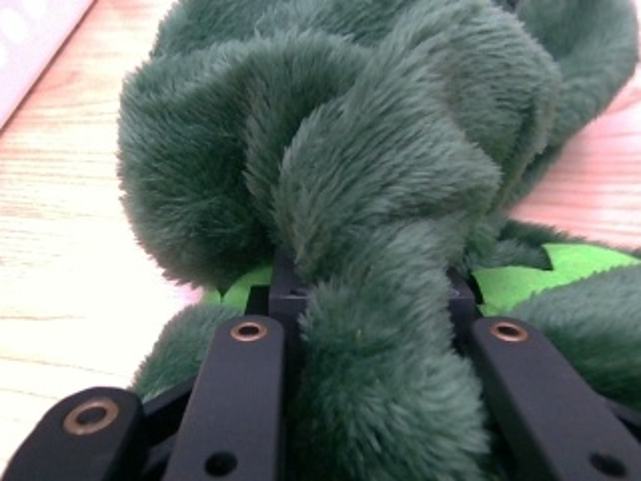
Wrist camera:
distance from the fluffy green toy at [365, 171] to the spot at [503, 97]	0.028 m
distance from the spot at [615, 159] to the spot at [379, 87]	0.098 m
distance from the spot at [183, 163] to the spot at [461, 363]	0.062 m
distance from the spot at [253, 321] to the spot at [543, 117]	0.063 m
the fluffy green toy at [365, 171] compared to the spot at [615, 159], nearer	the fluffy green toy at [365, 171]
distance camera to the spot at [503, 97]	0.075 m
the spot at [253, 321] depth estimate	0.076 m
the spot at [543, 117] depth value	0.078 m
